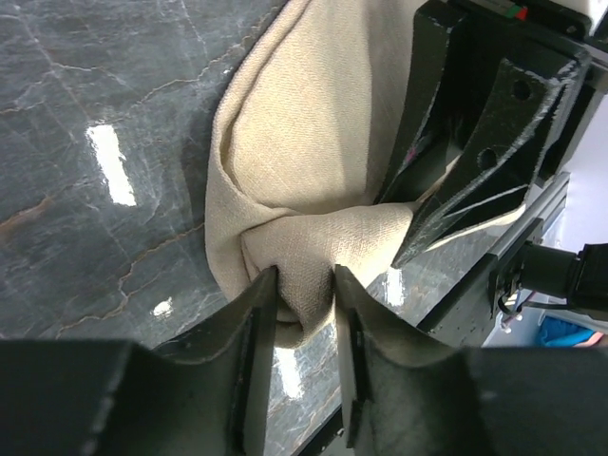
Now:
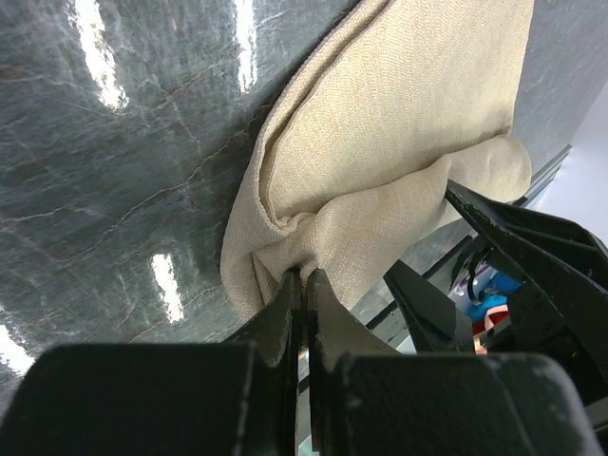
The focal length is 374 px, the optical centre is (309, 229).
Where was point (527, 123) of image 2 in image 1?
hidden
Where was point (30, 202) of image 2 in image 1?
[73, 54]
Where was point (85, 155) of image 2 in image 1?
[116, 24]
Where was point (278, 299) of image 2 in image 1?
on the gripper
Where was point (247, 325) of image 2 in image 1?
on the gripper
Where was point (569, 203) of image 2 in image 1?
[590, 227]
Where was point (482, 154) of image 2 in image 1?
hidden
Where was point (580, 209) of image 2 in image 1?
[604, 230]
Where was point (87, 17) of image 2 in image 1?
out of view
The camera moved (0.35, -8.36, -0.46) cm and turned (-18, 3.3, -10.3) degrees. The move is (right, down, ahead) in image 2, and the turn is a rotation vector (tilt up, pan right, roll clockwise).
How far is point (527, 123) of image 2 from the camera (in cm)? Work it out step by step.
Same point in image 1: hidden, so can't triangulate
Estimated depth ≈ 35.5 cm
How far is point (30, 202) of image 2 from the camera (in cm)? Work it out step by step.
Same point in image 1: (73, 54)
Lens distortion: small
With the camera's turn undone = (73, 54) rotated by (18, -3.3, 10.3) degrees = (31, -195)
Shift in y = -195 - 202 = -397 px
Pixels from centre = -195 - 229 = -424 px
Depth = (focal length × move down - pixels from centre × move ahead) / shift = (374 × (-8.36) - (-424) × (-0.46)) / (-397) = (-3126.64 - 195.04) / (-397) = -3321.68 / (-397) = 8.4 cm
